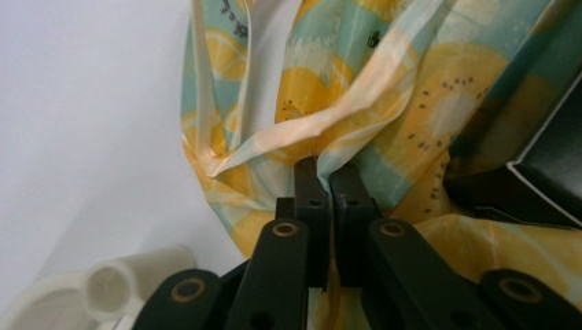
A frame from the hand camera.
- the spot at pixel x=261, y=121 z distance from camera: 0.10 metres.
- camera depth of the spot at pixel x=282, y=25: 0.11 metres.
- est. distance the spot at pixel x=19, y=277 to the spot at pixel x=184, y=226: 0.08 metres.
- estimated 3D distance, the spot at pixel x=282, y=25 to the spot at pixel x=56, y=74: 0.11 metres.
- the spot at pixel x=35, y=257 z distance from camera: 0.13 metres.
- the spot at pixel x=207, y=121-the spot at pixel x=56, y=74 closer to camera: The spot at pixel x=207, y=121.
